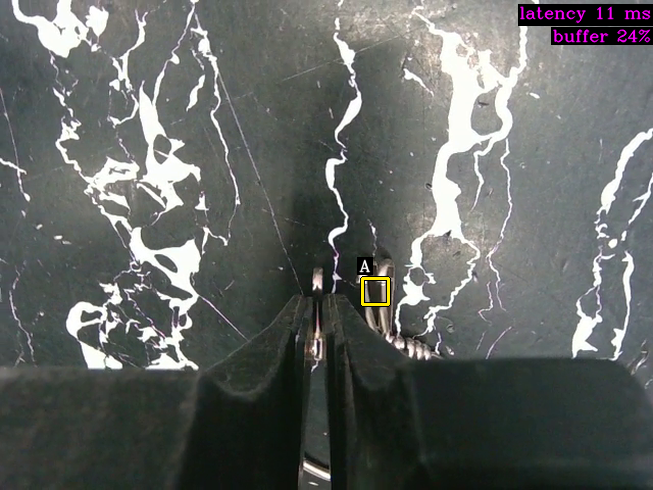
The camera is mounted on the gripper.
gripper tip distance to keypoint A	2.6 cm.
